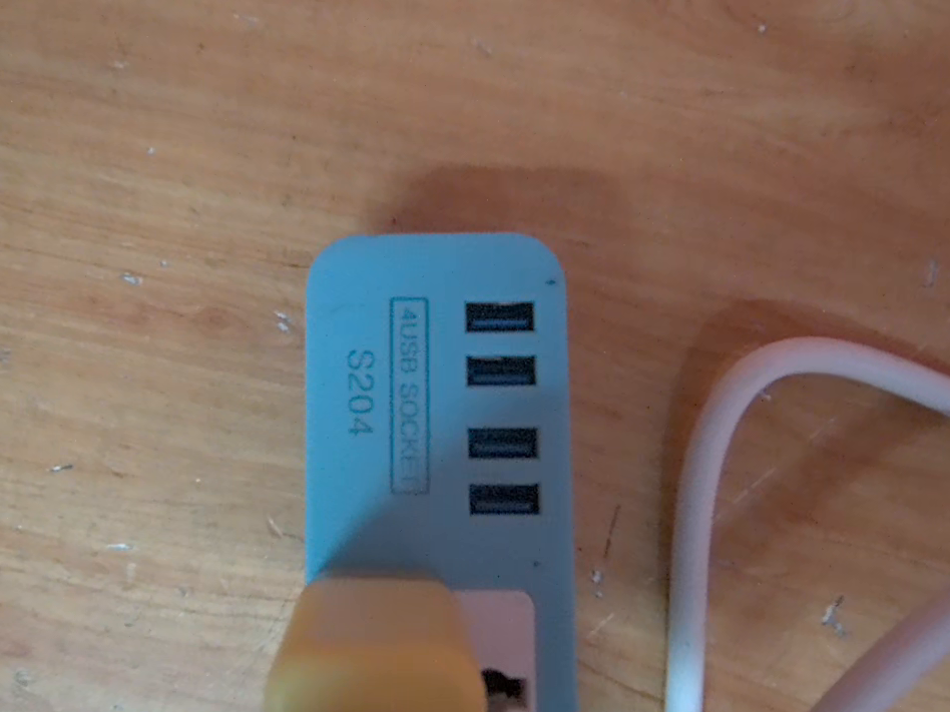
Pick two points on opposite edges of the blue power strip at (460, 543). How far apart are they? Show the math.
Real size ≈ 4.7 cm
Edges: (307, 548), (572, 541)
Size in pixels = √((572 − 307)² + (548 − 541)²) = 265 px
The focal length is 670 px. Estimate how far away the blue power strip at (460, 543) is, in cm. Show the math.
Depth = focal length × real size / size in pixels = 670 × 4.7 / 265 = 11.9 cm
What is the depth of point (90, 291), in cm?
15.7
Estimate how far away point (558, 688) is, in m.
0.12
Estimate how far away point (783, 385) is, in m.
0.15
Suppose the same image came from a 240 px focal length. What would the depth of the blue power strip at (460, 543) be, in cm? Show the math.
Depth = focal length × real size / size in pixels = 240 × 4.7 / 265 = 4.3 cm
